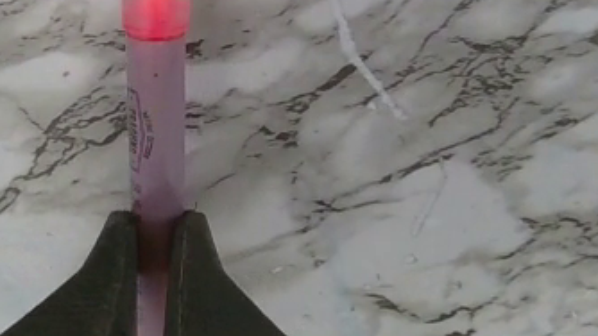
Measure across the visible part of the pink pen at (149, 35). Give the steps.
Real size ≈ 1.0 cm
Edge pixels: (128, 36), (185, 34)
Size in the image = √((185 - 128)² + (36 - 34)²) = 57 px
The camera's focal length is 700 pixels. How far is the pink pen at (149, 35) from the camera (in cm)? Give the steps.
Depth = focal length × real size / size in the image = 700 × 1.0 / 57 = 12.3 cm
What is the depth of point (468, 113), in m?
0.153
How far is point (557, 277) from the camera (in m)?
0.167
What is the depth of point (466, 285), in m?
0.168
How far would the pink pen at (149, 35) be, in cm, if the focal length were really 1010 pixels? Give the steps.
Depth = focal length × real size / size in the image = 1010 × 1.0 / 57 = 17.7 cm
